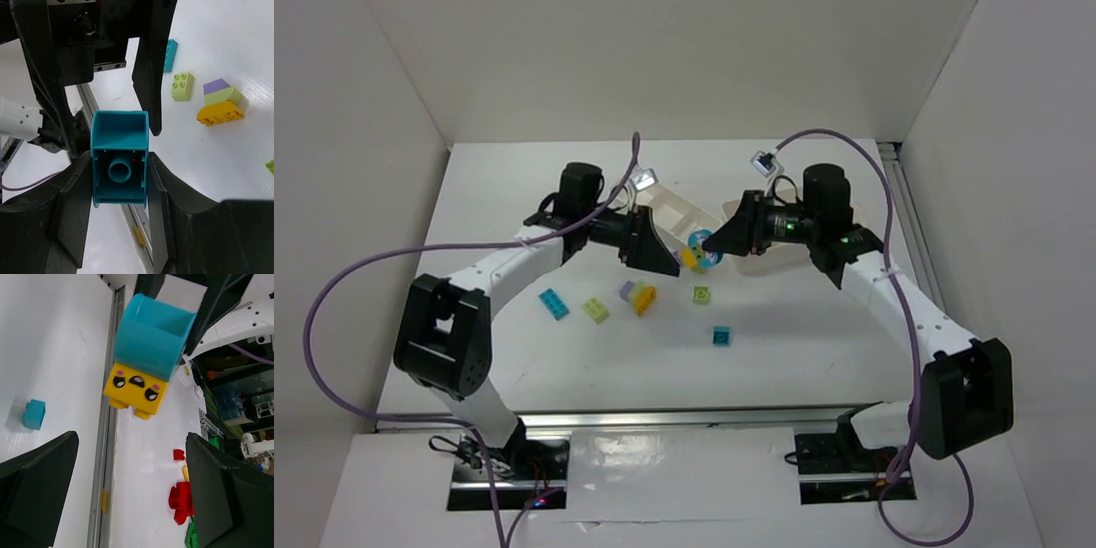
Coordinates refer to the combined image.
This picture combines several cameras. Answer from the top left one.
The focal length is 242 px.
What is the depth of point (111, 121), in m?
0.143
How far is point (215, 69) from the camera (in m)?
0.415
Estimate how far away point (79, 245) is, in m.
0.104
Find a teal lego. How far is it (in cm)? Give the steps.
Position in the image: (119, 136)
Edges: (119, 111), (119, 203)
Span in pixels = 203 - 111 = 92 px
True span ≈ 5.4 cm
Depth = focal length × true span / span in pixels = 242 × 5.4 / 92 = 14.2 cm
